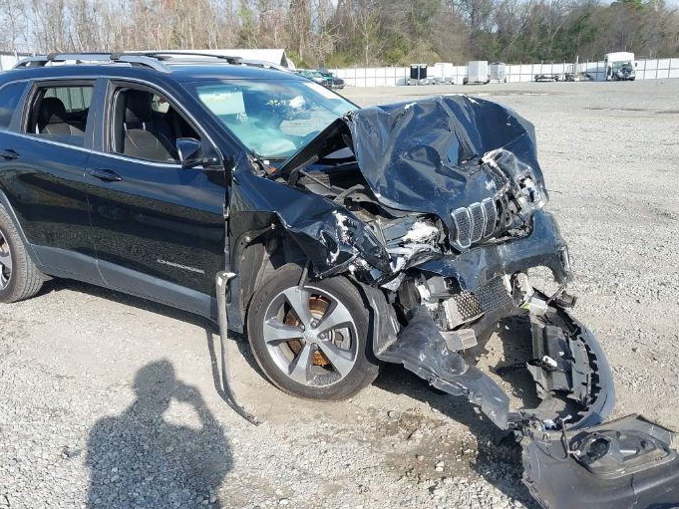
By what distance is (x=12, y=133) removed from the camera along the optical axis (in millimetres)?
5228

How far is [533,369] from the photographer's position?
12.7 ft

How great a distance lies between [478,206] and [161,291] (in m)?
2.24

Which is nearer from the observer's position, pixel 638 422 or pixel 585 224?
pixel 638 422

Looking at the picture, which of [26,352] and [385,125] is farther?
[26,352]

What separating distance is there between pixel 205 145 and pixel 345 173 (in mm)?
916

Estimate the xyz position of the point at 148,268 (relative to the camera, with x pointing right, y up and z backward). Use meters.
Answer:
(-1.33, -0.10, -4.50)

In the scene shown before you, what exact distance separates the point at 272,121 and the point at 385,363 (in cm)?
190

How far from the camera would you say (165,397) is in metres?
4.07

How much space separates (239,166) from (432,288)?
1.39 m

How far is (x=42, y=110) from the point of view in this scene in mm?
5290

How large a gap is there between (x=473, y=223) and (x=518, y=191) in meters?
0.51

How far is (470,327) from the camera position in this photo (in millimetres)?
3958

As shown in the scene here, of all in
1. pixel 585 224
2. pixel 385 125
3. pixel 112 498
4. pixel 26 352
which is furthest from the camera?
pixel 585 224

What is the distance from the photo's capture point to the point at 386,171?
366 cm

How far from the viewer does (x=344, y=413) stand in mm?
3855

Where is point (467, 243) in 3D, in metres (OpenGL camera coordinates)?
(0.70, 0.06, -3.58)

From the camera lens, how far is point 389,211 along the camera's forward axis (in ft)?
11.8

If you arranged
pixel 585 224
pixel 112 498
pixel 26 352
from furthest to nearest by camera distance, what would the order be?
pixel 585 224, pixel 26 352, pixel 112 498

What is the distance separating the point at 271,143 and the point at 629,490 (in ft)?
9.53

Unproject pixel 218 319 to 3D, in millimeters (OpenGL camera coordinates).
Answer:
(-766, -410, -4123)

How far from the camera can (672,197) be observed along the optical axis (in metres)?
9.11

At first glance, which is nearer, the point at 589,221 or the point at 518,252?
the point at 518,252
